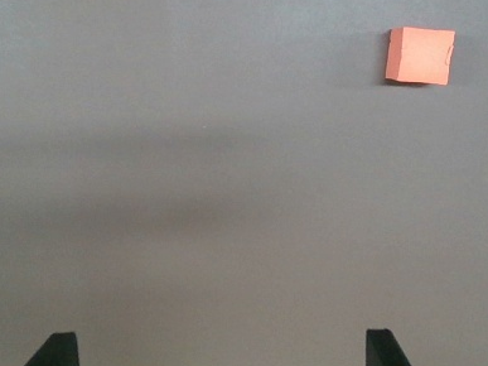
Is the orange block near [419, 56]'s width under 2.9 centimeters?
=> no
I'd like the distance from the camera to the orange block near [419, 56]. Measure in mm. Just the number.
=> 569
